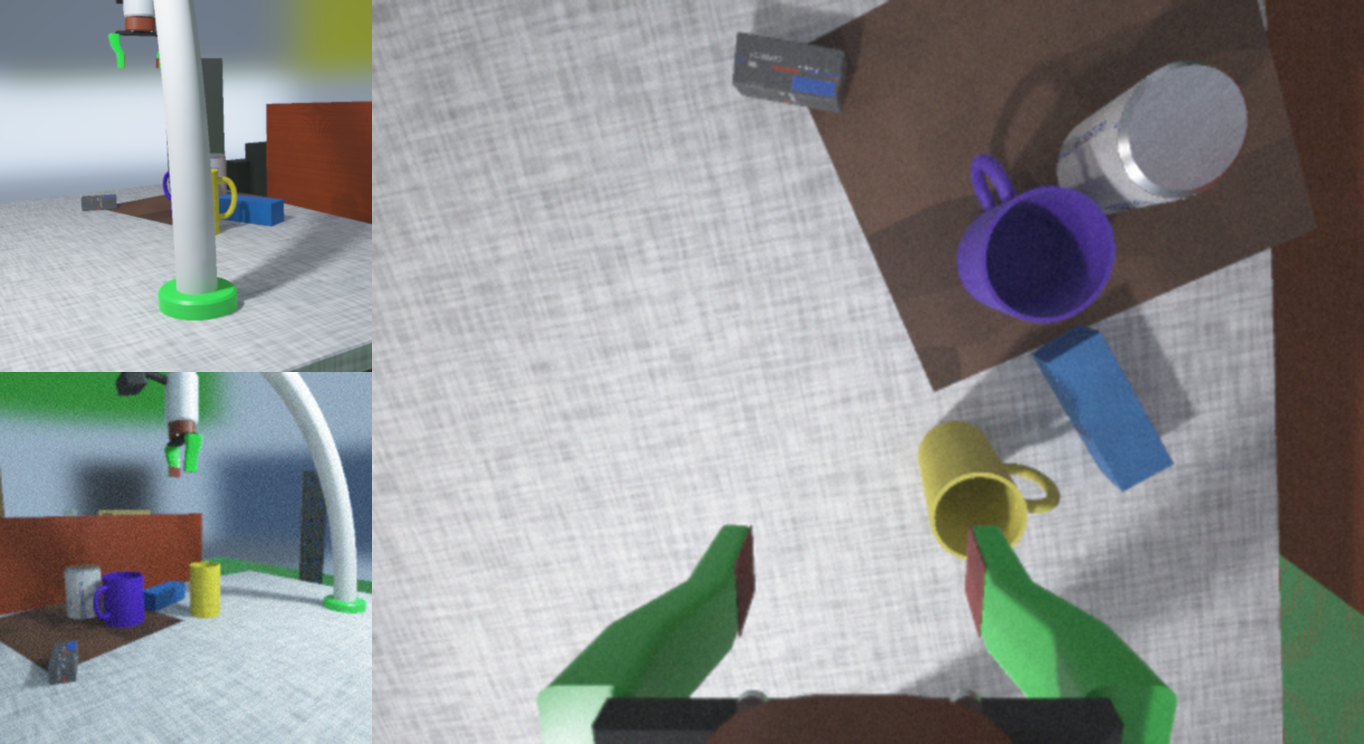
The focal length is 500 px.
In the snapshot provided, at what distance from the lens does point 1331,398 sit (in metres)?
0.72

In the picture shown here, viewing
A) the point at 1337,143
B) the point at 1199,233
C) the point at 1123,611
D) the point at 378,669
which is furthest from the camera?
the point at 1337,143

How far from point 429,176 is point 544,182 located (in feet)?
0.31

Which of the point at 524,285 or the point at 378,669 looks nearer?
the point at 524,285

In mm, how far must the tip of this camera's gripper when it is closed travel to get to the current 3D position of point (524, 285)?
420

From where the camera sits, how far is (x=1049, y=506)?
35.1cm

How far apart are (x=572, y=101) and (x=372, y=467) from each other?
1.257 ft

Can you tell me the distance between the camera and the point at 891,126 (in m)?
0.39

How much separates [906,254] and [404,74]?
41.6cm

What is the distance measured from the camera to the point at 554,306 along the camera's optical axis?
424 millimetres

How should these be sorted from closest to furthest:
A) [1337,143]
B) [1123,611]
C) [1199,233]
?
[1199,233] → [1123,611] → [1337,143]

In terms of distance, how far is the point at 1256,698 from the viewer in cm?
49.2

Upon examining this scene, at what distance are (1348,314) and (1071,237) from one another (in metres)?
0.58

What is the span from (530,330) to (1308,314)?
992mm

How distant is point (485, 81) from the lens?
387 mm

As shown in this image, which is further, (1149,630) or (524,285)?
(1149,630)

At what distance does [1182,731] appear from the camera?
50.3 cm

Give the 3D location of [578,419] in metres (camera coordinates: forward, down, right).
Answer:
(0.445, 0.043, -0.260)

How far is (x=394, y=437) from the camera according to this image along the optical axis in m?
0.45

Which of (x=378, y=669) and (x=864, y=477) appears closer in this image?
(x=864, y=477)

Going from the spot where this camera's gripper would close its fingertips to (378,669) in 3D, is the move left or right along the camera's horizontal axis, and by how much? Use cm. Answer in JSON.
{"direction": "left", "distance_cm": 49.8}

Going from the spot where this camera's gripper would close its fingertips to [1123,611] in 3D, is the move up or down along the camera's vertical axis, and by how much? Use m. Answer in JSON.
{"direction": "down", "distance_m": 0.175}

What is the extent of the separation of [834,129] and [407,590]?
0.59 metres

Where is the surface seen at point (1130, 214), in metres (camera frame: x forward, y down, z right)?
(0.397, -0.126, 0.210)

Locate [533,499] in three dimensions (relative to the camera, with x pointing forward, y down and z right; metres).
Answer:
(0.463, 0.118, -0.311)

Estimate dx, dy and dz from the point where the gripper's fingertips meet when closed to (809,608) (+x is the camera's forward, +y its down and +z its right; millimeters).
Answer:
(339, 177, -55)

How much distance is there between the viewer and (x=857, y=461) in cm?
44.8
